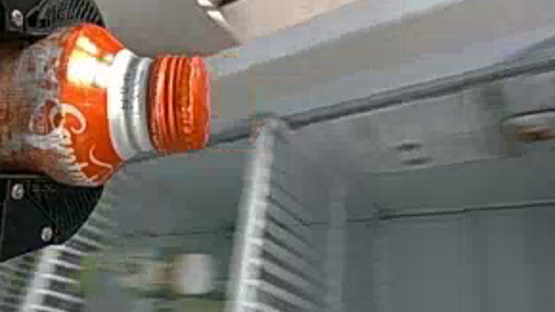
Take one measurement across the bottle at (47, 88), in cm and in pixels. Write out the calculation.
Actual size ≈ 4.4 cm
Edges: (47, 37), (47, 175)
Apparent size = 175 − 37 = 138 px
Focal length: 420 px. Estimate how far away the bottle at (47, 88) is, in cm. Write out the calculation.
Depth = focal length × actual size ÷ apparent size = 420 × 4.4 ÷ 138 = 13.4 cm
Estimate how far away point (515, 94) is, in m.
0.350
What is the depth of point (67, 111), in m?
0.124
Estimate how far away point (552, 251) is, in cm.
50.2
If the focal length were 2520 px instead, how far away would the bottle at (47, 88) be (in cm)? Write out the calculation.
Depth = focal length × actual size ÷ apparent size = 2520 × 4.4 ÷ 138 = 80.3 cm
